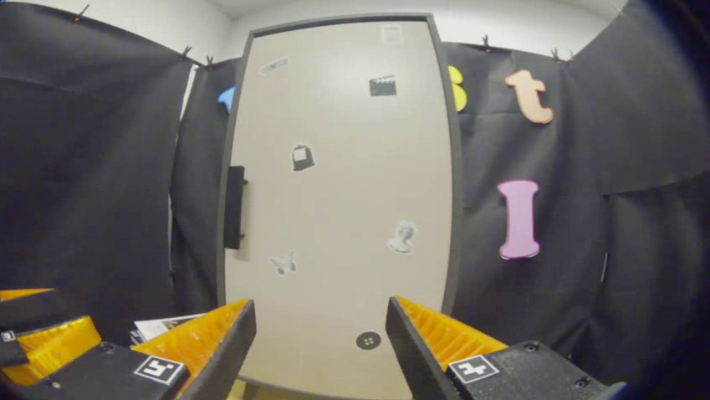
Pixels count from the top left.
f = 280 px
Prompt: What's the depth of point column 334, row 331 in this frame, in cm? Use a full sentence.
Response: The camera is separated from point column 334, row 331 by 39.2 cm.

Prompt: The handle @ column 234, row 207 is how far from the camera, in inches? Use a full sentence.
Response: The handle @ column 234, row 207 lies at roughly 16.3 in from the camera.

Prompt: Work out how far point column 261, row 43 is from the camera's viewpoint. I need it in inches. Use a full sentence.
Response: Point column 261, row 43 lies at roughly 18.3 in from the camera.

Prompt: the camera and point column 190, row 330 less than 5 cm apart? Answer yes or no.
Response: No

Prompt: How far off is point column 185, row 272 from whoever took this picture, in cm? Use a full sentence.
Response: The depth of point column 185, row 272 is 104.5 cm.

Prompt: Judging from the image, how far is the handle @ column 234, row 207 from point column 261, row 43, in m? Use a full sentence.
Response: The vector from the handle @ column 234, row 207 to point column 261, row 43 has a length of 0.406 m.

